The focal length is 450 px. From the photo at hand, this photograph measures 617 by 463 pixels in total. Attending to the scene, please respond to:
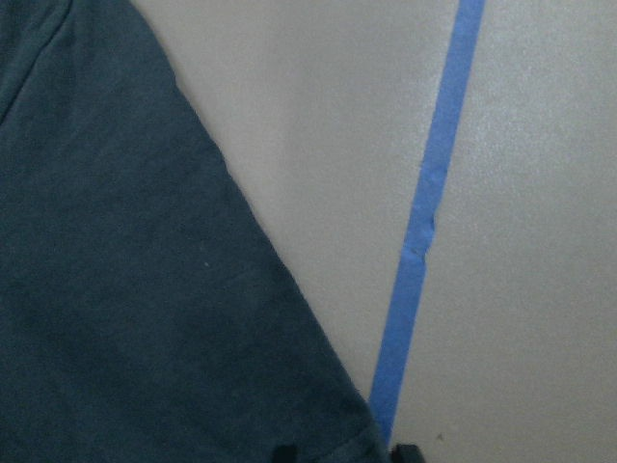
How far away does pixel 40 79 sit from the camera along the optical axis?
199 mm

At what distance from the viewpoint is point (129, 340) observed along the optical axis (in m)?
0.173

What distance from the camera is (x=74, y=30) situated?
20.1cm

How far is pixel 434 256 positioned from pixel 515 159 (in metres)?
0.048

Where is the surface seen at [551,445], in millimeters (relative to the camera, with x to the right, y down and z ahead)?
(79, 70, 145)

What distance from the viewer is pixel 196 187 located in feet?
0.600

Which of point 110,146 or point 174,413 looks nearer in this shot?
point 174,413

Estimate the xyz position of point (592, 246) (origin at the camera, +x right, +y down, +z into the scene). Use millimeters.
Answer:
(100, 6, 157)

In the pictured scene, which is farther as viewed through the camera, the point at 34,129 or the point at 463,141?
the point at 34,129

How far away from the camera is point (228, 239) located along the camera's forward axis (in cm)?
17.6

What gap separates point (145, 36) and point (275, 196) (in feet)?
0.321

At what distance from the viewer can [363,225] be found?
0.560ft

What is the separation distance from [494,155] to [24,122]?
19.8cm

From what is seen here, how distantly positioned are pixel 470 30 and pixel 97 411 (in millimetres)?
209

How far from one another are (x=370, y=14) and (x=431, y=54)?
1.25 inches

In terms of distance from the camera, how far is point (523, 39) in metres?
0.177

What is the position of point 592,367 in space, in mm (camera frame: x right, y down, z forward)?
(94, 46, 148)

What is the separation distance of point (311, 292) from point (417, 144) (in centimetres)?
7.1

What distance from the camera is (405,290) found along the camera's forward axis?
0.163 metres

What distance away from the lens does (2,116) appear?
0.649ft
